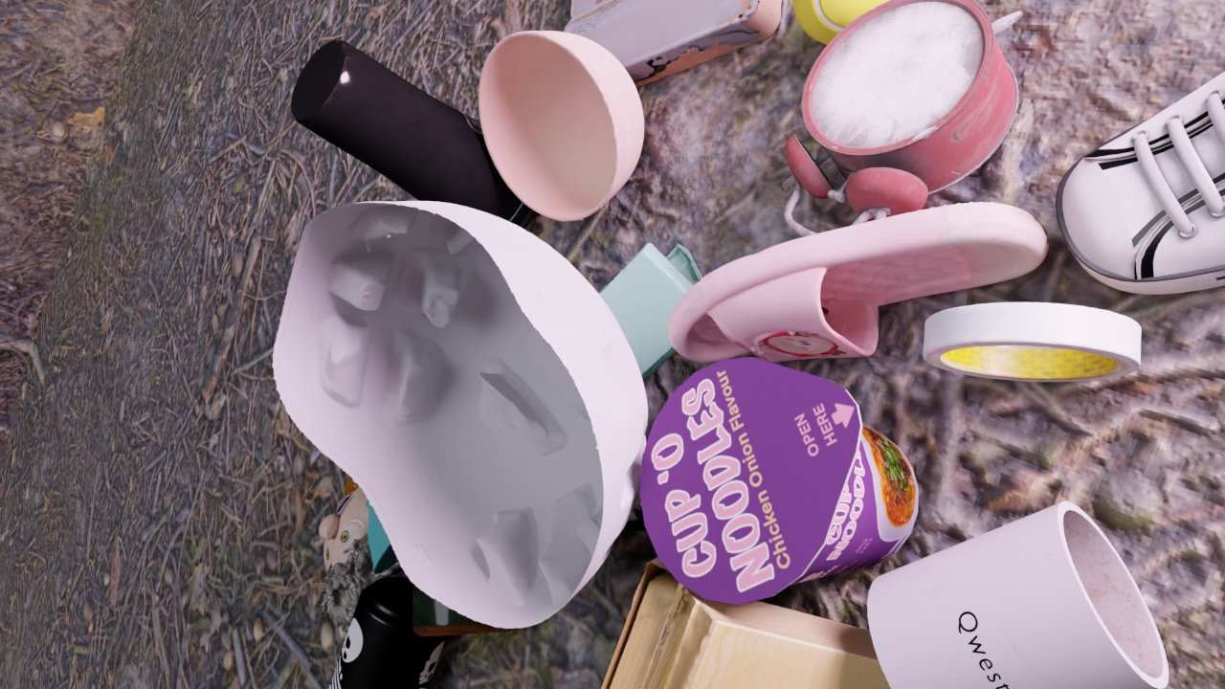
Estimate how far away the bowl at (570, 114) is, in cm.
70.4
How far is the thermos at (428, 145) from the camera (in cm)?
75.3
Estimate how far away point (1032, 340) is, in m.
0.412
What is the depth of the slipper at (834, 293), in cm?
49.8
